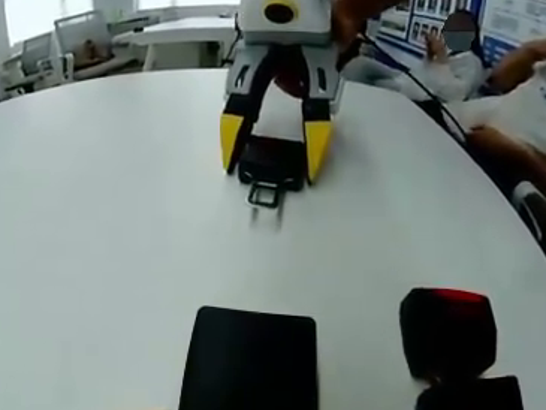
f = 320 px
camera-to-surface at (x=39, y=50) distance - 2.0 metres.
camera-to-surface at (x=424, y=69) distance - 1.6 metres.
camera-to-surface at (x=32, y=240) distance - 0.2 metres.
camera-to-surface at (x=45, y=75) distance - 1.8 metres.
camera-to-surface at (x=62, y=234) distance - 0.2 metres.
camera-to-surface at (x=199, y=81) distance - 0.5 metres.
